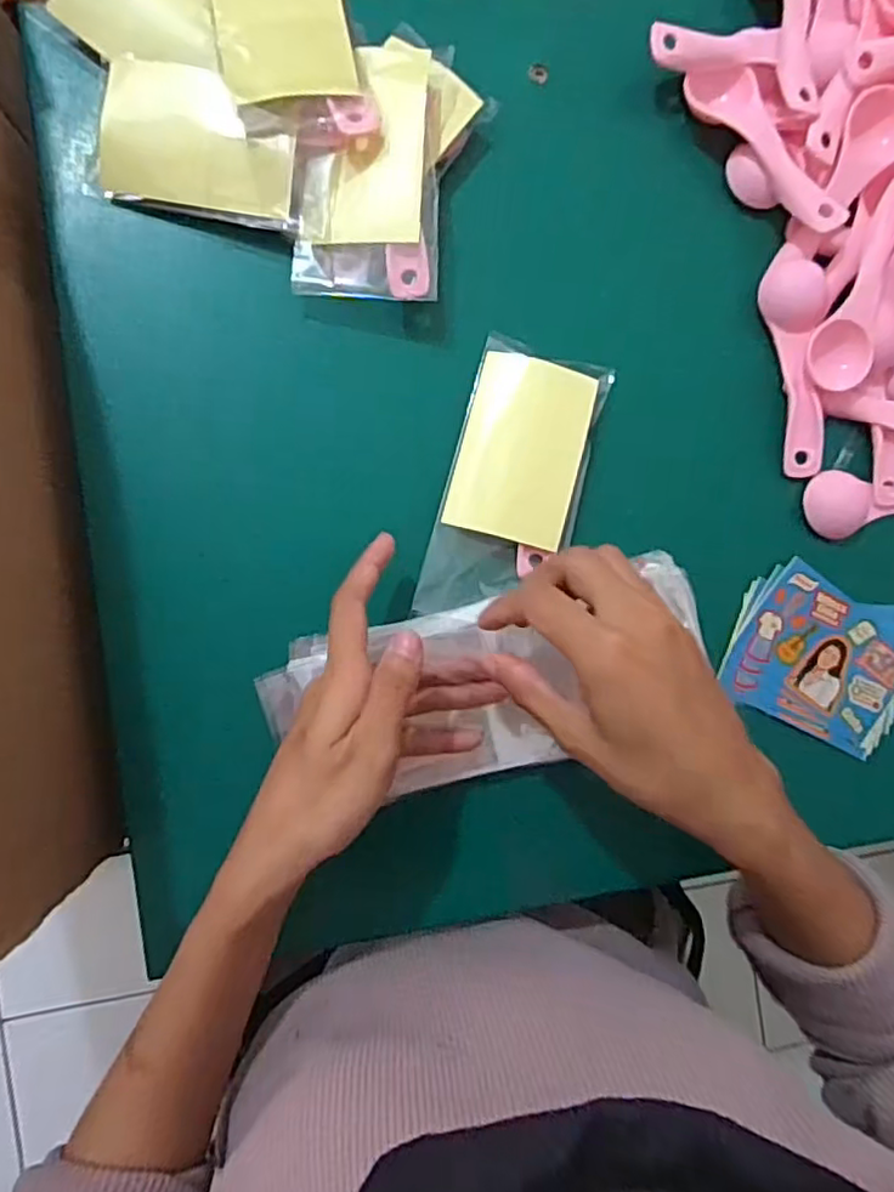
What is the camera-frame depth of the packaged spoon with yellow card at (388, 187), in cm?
35.2
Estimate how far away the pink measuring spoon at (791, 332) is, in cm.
38.7
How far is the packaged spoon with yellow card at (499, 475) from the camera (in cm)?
36.6
